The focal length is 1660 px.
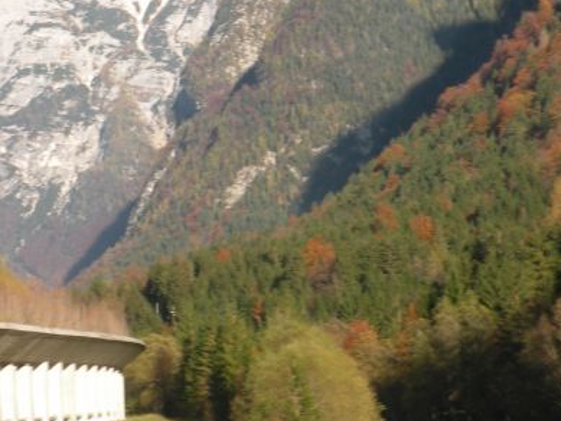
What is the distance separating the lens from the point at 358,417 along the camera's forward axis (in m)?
73.1

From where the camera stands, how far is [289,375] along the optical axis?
7298cm

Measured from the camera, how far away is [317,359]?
240 ft

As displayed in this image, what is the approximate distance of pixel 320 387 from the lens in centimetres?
7218

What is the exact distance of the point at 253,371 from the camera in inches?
2994

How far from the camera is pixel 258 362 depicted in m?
76.0
